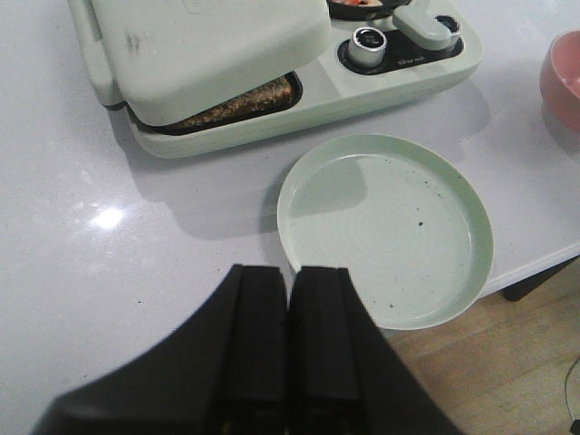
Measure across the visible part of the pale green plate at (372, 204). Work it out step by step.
True size ≈ 18.2 cm
Edge pixels: (294, 164), (481, 288)
Apparent size = √((481 − 294)² + (288 − 164)²) = 224 px
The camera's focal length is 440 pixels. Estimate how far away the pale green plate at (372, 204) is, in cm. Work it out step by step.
Depth = focal length × true size / apparent size = 440 × 18.2 / 224 = 35.8 cm
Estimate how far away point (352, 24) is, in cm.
43.8
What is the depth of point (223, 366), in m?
0.074
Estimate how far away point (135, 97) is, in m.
0.313
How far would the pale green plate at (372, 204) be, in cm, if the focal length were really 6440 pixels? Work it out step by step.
Depth = focal length × true size / apparent size = 6440 × 18.2 / 224 = 523.2 cm
